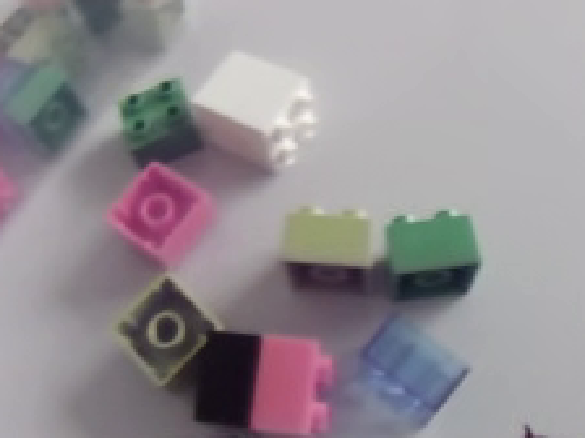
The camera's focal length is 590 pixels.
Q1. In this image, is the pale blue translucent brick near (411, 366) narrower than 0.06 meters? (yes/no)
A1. yes

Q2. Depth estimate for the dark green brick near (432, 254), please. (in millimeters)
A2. about 204 millimeters

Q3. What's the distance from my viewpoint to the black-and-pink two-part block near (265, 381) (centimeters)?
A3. about 18.8 centimeters

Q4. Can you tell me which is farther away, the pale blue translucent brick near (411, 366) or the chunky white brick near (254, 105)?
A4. the chunky white brick

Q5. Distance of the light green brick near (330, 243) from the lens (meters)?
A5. about 0.204 meters

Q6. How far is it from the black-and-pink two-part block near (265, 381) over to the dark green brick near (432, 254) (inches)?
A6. about 2.8 inches

